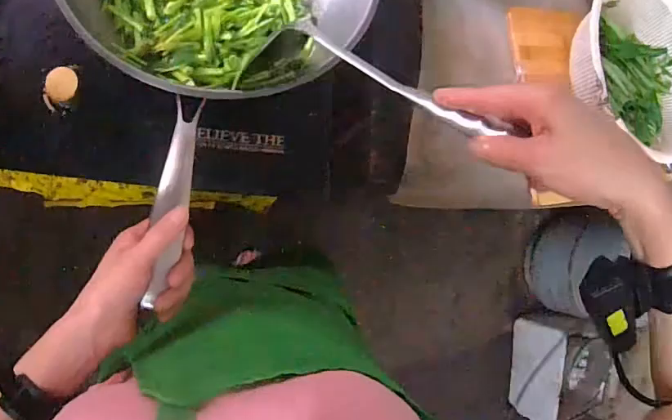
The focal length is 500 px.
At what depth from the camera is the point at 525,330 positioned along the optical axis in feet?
4.960

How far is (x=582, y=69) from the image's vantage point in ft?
2.001

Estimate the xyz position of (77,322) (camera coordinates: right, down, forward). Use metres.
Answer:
(-0.182, 0.089, 0.328)

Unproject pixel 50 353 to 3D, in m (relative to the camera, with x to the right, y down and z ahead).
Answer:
(-0.202, 0.115, 0.320)

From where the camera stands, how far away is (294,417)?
241 mm

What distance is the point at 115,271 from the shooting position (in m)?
0.342

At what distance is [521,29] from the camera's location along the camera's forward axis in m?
0.641

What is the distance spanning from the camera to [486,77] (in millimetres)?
624

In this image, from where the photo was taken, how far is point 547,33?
0.665 m

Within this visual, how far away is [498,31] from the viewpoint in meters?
0.629

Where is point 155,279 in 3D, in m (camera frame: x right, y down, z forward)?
(-0.140, 0.058, 0.380)

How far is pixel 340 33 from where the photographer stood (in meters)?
0.503
